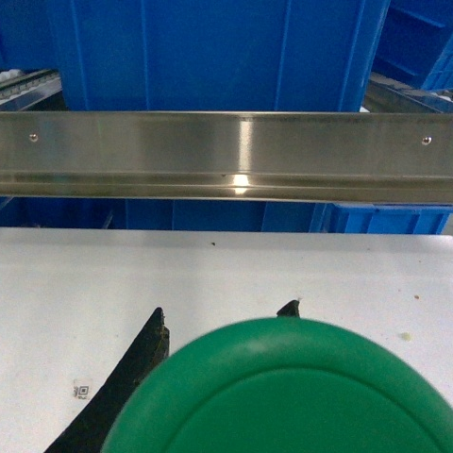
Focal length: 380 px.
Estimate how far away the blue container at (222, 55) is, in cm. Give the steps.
Actual size ~ 31.1 cm
Endpoints: (58, 55), (373, 55)
Size in the image = 373 - 58 = 315 px
Depth = focal length * actual size / size in the image = 380 * 31.1 / 315 = 37.5 cm
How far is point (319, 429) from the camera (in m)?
0.062
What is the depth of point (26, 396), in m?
0.339
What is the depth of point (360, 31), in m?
0.357
